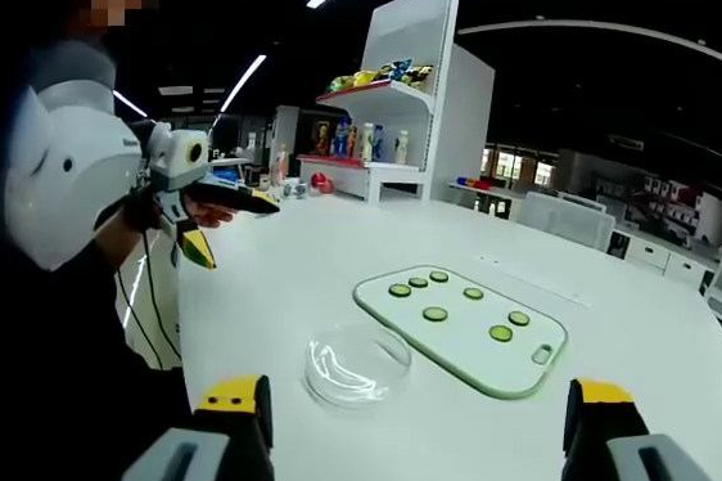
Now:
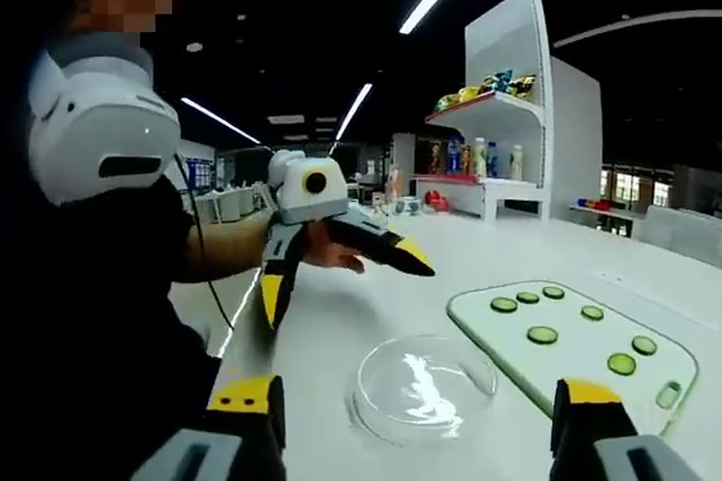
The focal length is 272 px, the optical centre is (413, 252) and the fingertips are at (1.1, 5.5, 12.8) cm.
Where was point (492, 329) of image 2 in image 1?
[394, 311]
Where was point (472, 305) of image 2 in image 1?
[373, 291]
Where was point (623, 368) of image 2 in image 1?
[502, 336]
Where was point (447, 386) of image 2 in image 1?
[372, 361]
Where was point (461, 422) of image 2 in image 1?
[387, 389]
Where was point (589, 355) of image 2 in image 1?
[473, 328]
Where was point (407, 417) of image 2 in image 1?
[350, 388]
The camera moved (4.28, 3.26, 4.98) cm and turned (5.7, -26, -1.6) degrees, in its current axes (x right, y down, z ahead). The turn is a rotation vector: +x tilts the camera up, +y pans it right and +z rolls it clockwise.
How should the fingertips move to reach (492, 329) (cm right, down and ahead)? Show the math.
In image 1: (394, 311)
Lens distortion: too large to triangulate
Depth by eye: about 26.1 cm
Right of the camera: about 8.1 cm
Down from the camera: about 7.9 cm
From the fingertips = (right, down, depth) - fingertips = (8.1, 7.9, 26.1) - (1.1, 5.5, 12.8) = (7.0, 2.4, 13.3) cm
Would closing now pinch that exact spot? no
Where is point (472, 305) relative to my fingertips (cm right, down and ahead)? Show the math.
In image 1: (373, 291)
Lens distortion: too large to triangulate
Depth by eye: about 31.7 cm
Right of the camera: about 7.0 cm
Down from the camera: about 6.4 cm
From the fingertips = (right, down, depth) - fingertips = (7.0, 6.4, 31.7) - (1.1, 5.5, 12.8) = (5.9, 0.9, 18.9) cm
Would closing now pinch that exact spot? no
